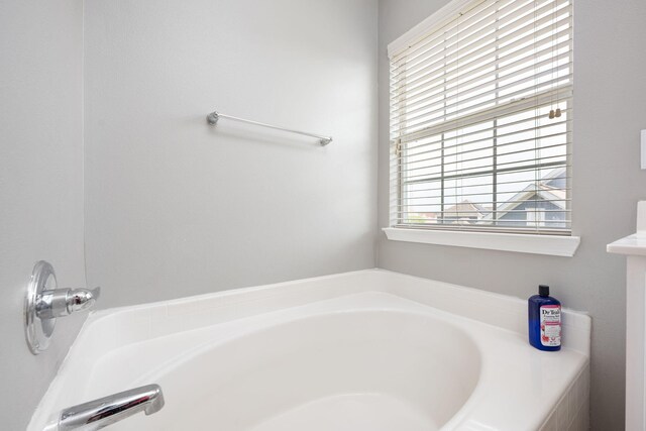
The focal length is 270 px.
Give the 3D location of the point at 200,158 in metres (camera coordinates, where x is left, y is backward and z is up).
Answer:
(0.51, -1.13, 0.23)

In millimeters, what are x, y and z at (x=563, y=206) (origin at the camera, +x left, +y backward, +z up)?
(-860, -975, 32)

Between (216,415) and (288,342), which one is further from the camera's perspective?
(288,342)

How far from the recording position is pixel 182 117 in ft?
3.58

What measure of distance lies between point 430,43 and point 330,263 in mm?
1266

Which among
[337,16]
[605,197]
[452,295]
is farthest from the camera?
[337,16]

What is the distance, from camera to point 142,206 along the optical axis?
1.02 m

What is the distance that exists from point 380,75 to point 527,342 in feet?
5.07

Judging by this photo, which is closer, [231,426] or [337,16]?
[231,426]

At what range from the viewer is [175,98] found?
108 centimetres

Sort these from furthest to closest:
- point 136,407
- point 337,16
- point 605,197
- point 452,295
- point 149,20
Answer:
point 337,16, point 452,295, point 149,20, point 605,197, point 136,407

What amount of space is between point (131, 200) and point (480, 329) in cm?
144

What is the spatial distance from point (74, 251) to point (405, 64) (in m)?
1.71

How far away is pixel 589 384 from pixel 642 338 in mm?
575

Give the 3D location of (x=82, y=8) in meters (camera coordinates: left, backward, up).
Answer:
(0.81, -0.92, 0.69)

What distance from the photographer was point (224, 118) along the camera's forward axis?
1174mm

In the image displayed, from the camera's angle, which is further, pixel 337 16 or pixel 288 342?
pixel 337 16

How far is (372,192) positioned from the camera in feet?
5.53

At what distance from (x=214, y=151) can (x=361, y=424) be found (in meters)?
1.29

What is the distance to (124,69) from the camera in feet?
3.23

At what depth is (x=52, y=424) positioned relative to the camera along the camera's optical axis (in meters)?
0.47

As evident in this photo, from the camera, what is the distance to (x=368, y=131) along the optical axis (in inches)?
65.6

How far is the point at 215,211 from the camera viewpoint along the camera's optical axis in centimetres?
117
